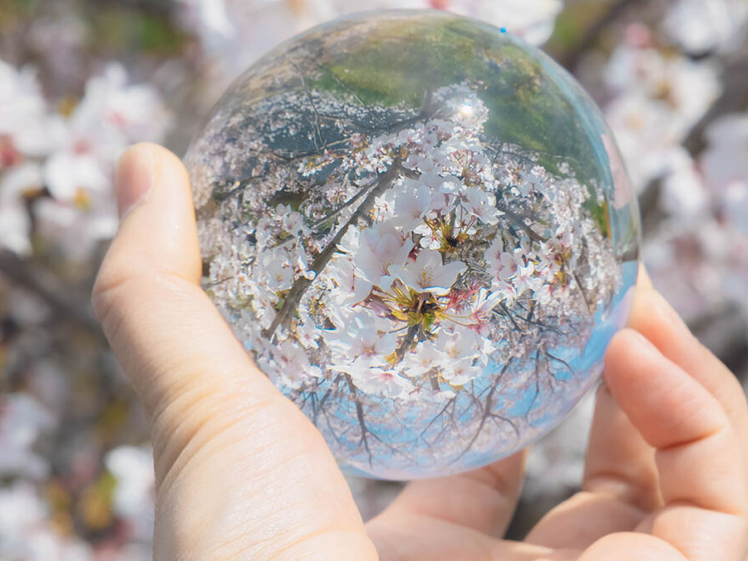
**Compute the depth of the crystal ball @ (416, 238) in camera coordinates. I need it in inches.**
6.3 inches

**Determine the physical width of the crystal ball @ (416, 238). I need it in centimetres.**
8.0 centimetres

